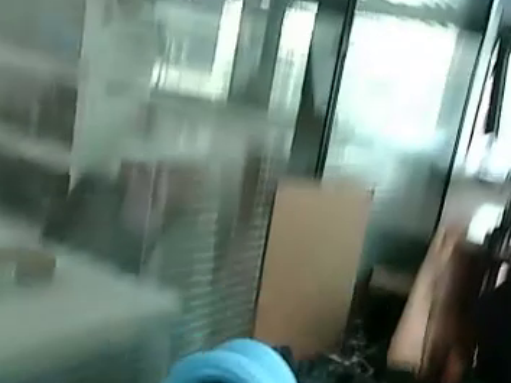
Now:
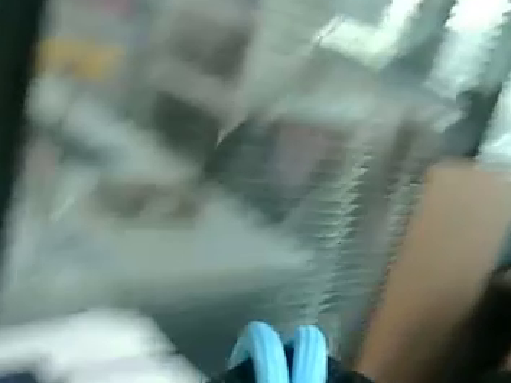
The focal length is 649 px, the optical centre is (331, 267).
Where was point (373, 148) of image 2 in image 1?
[223, 179]
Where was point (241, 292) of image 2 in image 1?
[112, 345]
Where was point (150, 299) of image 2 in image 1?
[8, 372]
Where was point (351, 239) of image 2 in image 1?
[218, 271]
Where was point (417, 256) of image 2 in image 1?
[284, 276]
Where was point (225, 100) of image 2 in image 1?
[62, 155]
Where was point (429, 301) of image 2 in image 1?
[304, 317]
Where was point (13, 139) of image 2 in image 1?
out of view
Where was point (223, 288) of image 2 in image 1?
[91, 345]
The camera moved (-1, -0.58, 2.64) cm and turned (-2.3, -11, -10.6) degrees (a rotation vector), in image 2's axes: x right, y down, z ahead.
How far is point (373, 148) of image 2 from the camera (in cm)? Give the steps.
In image 1: (223, 179)
Lens distortion: small
Without the rotation = (223, 179) rotated by (2.3, 11, 10.6) degrees = (368, 147)
Disparity in x = 368 - 373 = -5 px, too small to triangulate
Estimated depth ≈ 106.6 cm
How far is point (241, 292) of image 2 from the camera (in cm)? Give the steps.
In image 1: (112, 345)
Lens distortion: small
Without the rotation = (112, 345) rotated by (2.3, 11, 10.6) degrees = (236, 287)
Disparity in x = 236 - 241 = -5 px, too small to triangulate
Estimated depth ≈ 103.0 cm
